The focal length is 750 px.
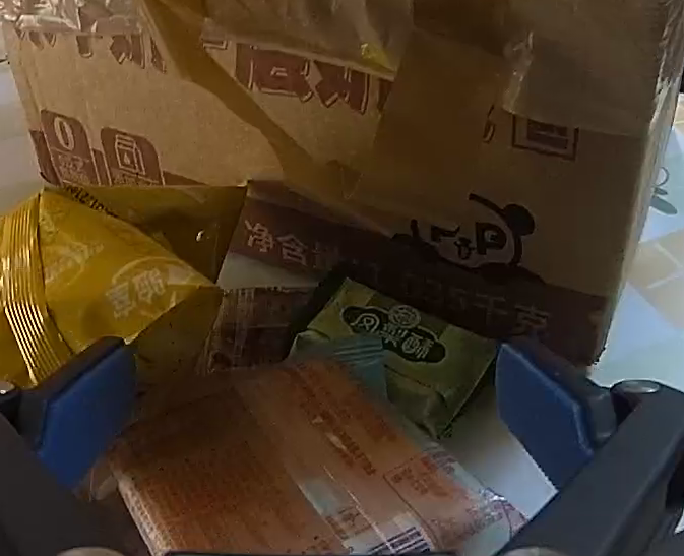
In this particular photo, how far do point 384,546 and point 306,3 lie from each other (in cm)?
16.0

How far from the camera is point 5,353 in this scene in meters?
0.200

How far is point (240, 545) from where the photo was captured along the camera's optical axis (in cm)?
17.6

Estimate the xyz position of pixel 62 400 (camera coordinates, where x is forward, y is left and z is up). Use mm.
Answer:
(101, 39, -18)

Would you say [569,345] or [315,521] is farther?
[569,345]

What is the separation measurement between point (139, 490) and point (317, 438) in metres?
0.050

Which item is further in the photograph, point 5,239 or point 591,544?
point 5,239

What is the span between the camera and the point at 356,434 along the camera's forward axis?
203mm

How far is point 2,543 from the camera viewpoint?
0.212ft

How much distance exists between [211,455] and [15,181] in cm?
26.0

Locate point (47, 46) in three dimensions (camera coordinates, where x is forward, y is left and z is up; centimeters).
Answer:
(30.7, 13.1, 10.0)

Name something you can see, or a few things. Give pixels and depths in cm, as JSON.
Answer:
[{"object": "orange-pink packet", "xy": [308, 469], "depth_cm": 19.4}, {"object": "green packet", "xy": [399, 347], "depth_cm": 25.9}]

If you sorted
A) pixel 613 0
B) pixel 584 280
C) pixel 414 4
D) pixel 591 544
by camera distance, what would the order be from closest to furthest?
1. pixel 591 544
2. pixel 613 0
3. pixel 414 4
4. pixel 584 280

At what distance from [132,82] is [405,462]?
0.625ft

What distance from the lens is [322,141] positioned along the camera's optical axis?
261 mm

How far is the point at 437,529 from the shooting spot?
0.180m

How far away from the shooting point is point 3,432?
8.2 centimetres

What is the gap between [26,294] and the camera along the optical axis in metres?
0.201
